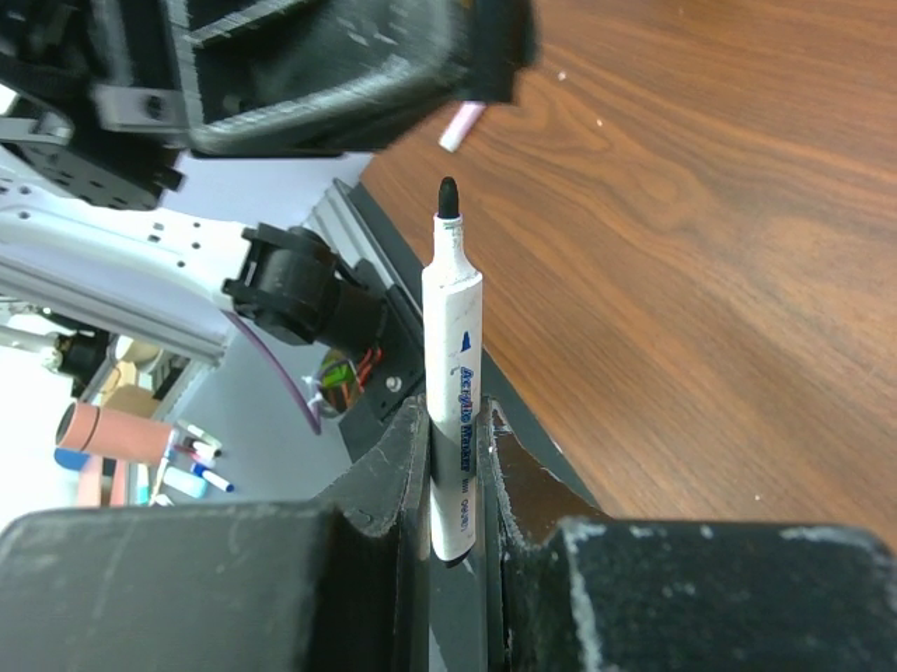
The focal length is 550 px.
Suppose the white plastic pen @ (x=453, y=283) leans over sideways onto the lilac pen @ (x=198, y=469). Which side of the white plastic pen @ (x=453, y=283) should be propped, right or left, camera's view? Left.
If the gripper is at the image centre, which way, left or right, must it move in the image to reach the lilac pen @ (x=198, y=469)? Left.
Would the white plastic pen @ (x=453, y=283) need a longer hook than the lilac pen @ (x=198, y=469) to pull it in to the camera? No.
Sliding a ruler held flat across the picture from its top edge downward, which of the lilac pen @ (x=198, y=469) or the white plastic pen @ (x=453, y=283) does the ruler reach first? The white plastic pen.
